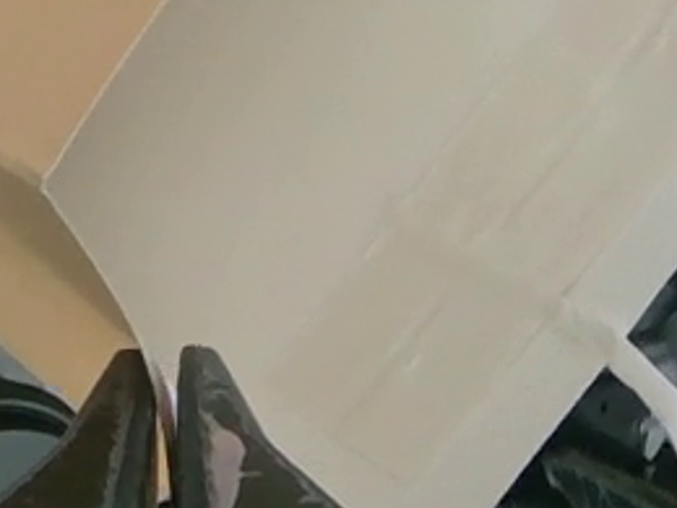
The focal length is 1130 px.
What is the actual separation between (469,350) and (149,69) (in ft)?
0.315

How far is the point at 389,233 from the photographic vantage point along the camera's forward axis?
23.9 centimetres

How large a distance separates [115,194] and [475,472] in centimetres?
9.4

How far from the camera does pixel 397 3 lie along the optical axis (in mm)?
261

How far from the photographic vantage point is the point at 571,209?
235mm

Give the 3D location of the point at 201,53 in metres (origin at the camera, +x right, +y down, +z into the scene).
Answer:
(-0.032, -0.046, 0.257)

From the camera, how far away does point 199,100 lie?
0.825ft

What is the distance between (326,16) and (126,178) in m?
0.061

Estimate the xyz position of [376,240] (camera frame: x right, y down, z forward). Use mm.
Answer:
(7, -3, 238)

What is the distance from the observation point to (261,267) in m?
0.235

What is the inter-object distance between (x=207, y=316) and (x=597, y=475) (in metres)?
0.168

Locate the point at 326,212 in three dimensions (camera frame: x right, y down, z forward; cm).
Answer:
(-0.3, -0.9, 24.1)

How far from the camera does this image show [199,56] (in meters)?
0.257

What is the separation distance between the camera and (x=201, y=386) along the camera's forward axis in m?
0.120

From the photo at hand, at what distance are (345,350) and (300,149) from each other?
47mm

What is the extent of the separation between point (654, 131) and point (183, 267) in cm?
10.0

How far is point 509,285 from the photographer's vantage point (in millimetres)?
230

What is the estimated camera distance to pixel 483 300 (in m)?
0.229
